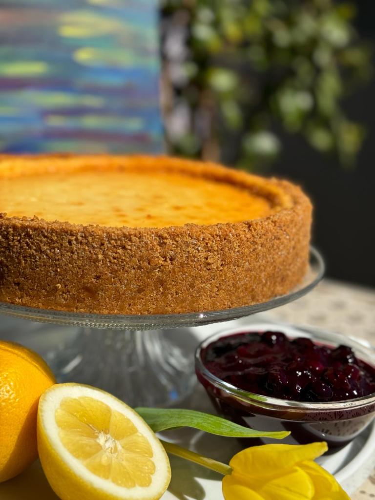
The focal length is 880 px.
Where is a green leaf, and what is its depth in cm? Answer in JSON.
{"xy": [200, 423], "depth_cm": 42.7}
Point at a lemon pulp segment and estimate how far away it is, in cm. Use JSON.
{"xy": [105, 441], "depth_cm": 39.9}
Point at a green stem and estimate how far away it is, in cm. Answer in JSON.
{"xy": [197, 458], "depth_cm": 42.5}
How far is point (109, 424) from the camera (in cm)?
41.1
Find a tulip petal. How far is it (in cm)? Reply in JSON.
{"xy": [274, 457], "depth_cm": 38.7}
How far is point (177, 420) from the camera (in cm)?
43.6
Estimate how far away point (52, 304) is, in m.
0.442
